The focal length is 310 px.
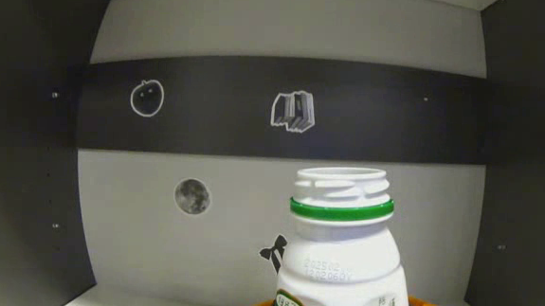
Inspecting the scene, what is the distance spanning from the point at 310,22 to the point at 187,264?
354 mm

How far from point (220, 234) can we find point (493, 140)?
1.144ft

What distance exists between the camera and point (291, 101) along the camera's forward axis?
0.319 m

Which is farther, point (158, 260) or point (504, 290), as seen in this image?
point (158, 260)

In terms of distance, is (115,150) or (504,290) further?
(115,150)

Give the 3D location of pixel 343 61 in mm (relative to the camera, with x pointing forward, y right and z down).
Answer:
(314, 75, -116)

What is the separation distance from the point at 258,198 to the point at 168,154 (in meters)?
0.117

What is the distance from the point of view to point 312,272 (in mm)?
100

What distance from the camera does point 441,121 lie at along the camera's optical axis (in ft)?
1.012

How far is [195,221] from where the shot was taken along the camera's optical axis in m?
0.334

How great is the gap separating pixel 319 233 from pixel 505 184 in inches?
11.31

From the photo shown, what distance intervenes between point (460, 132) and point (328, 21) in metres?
0.217

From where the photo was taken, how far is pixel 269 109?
12.65 inches

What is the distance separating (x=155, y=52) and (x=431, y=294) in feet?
1.597

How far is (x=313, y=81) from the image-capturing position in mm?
317

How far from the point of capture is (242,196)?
329 millimetres

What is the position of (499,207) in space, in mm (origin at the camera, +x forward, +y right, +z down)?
(270, 255, 71)

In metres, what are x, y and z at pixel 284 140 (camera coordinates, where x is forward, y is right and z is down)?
(0.321, 0.013, -0.015)

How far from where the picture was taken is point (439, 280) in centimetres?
31.2

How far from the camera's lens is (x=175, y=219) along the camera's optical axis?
13.21 inches
